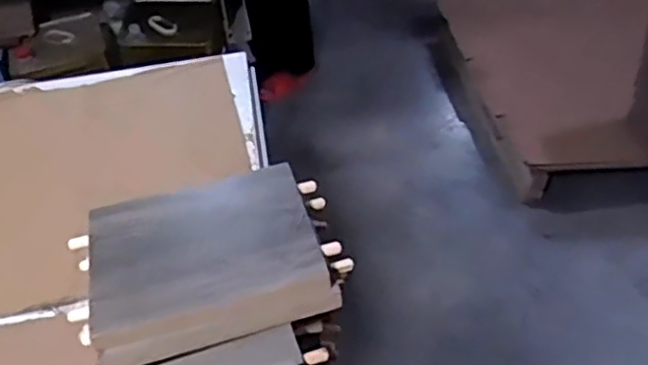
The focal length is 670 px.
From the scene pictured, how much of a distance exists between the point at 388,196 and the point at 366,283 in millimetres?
360

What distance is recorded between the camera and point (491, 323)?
1845mm

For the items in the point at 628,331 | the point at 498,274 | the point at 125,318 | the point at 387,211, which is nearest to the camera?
the point at 125,318

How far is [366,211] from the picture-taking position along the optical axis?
7.049ft

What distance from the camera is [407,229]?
2092 millimetres

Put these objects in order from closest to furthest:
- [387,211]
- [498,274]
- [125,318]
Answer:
[125,318], [498,274], [387,211]

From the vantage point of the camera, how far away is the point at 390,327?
1876mm

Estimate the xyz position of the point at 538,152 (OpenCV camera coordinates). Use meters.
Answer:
(0.640, -0.092, 2.008)

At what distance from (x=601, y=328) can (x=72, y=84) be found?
4.703 ft

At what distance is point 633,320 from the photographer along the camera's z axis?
5.732 feet

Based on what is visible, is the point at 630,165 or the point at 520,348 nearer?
the point at 520,348

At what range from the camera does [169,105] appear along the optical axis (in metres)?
1.030

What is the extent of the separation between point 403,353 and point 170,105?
3.533ft

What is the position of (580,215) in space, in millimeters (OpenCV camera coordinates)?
(775, 97, 2047)

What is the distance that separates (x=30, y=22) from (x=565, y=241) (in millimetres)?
1649

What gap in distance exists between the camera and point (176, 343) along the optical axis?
1.397 ft

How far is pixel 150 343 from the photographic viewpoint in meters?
0.422

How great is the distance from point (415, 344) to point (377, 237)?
1.229 feet

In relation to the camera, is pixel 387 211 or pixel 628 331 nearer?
pixel 628 331

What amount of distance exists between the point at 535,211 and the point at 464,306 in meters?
0.391

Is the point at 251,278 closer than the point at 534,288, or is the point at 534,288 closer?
the point at 251,278

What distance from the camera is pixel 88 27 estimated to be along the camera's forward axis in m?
1.818

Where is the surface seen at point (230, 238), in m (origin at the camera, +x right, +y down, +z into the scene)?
(-0.064, 0.038, 0.456)
